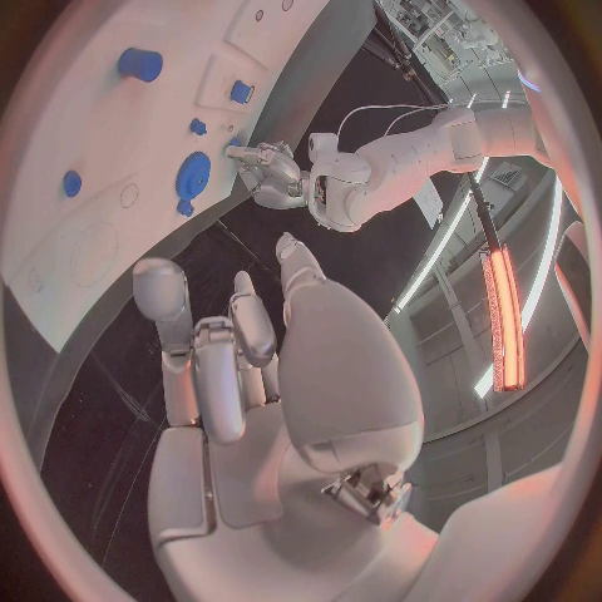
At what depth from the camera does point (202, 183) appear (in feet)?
0.67

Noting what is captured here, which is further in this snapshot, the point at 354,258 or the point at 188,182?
the point at 354,258

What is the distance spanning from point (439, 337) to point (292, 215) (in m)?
2.71

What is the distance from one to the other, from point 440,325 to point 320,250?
2465 millimetres

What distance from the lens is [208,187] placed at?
0.26m

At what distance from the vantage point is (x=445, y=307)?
6.724 feet

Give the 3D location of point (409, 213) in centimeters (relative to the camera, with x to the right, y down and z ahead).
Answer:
(76.0, -46.4, 92.2)

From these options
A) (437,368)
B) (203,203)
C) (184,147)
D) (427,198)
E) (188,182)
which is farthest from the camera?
(437,368)

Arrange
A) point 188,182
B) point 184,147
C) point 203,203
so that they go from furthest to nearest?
point 203,203 > point 188,182 > point 184,147

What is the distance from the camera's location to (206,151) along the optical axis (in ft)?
0.62

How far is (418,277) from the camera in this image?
194.9cm

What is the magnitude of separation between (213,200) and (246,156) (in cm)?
12.5

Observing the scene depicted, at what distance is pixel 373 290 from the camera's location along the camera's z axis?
3.486ft

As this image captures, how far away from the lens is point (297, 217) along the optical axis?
37.33 inches

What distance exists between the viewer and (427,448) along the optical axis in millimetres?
1131

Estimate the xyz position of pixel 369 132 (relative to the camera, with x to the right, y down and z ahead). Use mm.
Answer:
(403, -737, 698)

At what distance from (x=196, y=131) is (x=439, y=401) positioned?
3.26 meters

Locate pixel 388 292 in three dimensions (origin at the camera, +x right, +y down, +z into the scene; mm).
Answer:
(640, -44, 1067)

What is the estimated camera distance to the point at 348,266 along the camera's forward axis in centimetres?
102.4

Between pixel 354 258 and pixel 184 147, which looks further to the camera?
pixel 354 258

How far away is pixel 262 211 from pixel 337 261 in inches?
20.21

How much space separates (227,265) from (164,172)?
0.76 m
